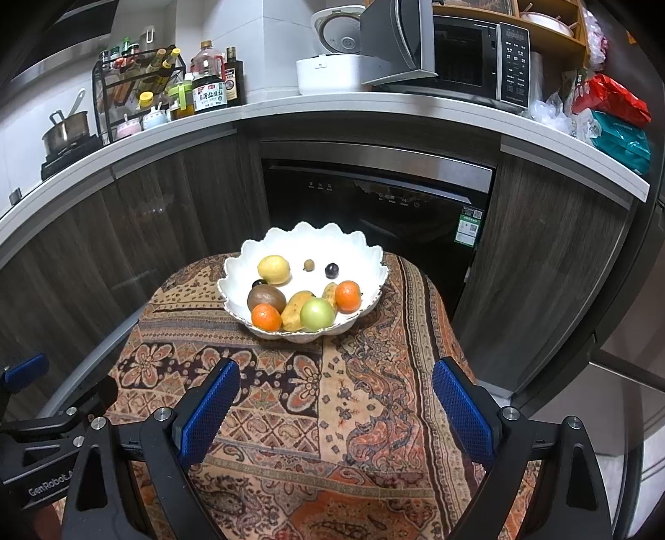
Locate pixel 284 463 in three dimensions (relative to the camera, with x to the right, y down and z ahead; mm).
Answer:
(-56, 220, 232)

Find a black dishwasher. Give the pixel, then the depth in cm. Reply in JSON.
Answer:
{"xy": [374, 199], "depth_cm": 57.2}

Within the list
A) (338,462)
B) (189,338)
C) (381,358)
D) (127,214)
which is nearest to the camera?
(338,462)

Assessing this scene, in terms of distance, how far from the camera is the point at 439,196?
1.580ft

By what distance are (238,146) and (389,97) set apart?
450 mm

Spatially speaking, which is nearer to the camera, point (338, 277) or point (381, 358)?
point (381, 358)

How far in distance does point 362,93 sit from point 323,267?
360 millimetres

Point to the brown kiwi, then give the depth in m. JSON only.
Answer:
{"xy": [266, 298], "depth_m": 0.389}

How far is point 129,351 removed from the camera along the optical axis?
1.156 feet

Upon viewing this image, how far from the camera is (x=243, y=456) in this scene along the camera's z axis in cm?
23.4

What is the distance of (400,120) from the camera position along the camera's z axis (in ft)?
1.43

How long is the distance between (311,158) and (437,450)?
24.86 inches

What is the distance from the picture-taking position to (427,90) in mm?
549

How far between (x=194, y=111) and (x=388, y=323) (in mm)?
775

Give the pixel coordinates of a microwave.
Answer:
(470, 61)

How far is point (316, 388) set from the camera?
319 mm

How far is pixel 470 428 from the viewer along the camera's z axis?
0.219 ft

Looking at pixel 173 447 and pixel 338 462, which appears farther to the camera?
pixel 338 462

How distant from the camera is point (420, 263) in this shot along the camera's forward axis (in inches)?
23.58

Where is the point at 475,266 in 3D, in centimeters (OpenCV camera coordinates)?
(32.1, -1.2, 51.5)
